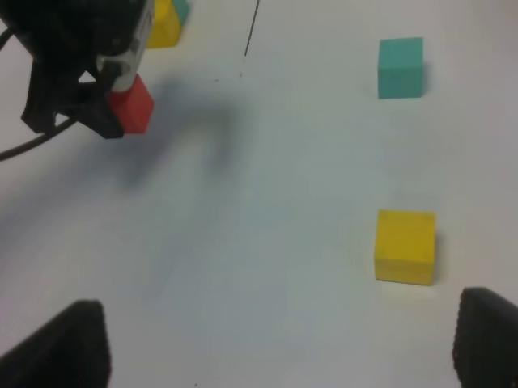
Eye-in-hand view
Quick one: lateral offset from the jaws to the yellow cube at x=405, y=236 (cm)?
Right by 10.8 cm

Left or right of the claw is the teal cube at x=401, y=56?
Right

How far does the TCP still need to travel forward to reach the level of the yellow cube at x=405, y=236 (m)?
Approximately 0.213 m

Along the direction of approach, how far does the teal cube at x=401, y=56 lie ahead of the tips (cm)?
Approximately 36.5 cm

